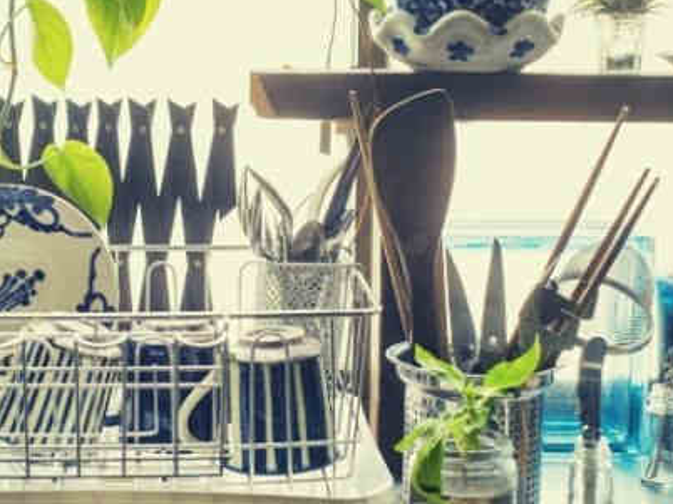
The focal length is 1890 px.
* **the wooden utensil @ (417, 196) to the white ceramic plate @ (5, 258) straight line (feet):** 1.1
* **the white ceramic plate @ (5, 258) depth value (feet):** 5.1
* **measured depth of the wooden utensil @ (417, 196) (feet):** 4.7
